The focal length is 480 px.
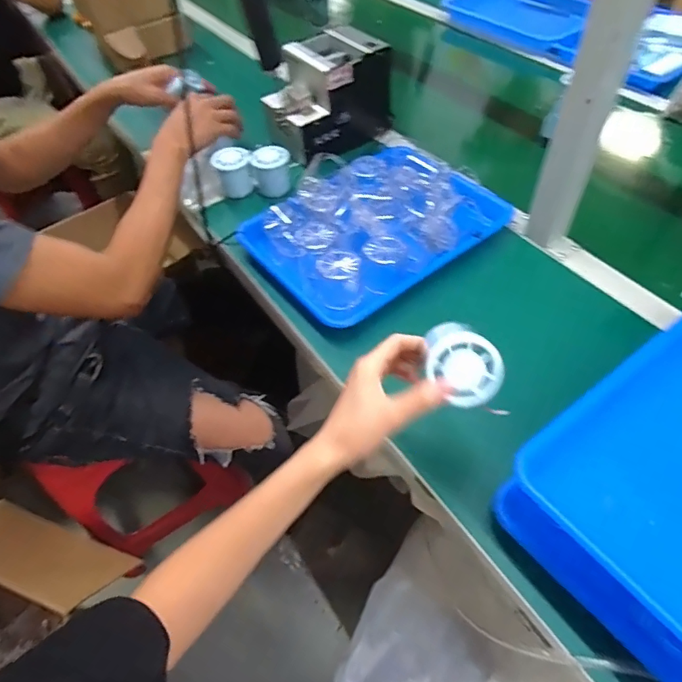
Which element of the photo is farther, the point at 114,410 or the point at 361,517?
the point at 361,517

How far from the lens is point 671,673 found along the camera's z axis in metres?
0.355

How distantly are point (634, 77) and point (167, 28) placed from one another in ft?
3.251

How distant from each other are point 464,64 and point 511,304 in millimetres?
1140

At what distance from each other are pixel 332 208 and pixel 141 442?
48.0 centimetres

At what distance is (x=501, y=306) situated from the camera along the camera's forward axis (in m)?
0.729

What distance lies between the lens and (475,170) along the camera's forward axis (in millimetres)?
1674

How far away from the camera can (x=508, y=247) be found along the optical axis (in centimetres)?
70.6

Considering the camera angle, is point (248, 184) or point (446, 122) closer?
point (248, 184)

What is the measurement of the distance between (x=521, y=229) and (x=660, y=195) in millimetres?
466

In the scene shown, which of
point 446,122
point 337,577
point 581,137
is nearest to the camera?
point 581,137

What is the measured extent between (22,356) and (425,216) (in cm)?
60.0

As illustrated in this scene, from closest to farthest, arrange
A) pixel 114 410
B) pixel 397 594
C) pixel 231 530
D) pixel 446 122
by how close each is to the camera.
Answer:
pixel 231 530, pixel 397 594, pixel 114 410, pixel 446 122

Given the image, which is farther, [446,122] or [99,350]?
[446,122]

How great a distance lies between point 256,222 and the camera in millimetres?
698

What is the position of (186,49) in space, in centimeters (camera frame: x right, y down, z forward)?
(-36.6, -69.1, 114.7)

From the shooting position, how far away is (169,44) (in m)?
1.118

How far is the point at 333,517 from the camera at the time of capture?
1.113m

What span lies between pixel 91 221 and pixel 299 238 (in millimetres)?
891

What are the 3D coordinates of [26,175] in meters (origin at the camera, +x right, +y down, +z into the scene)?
(-0.549, -0.288, 0.844)

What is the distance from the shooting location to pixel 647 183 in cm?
94.8

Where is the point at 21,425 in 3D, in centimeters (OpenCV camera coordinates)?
(-47.9, 12.7, 72.7)

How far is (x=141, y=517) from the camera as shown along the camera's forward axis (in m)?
1.200
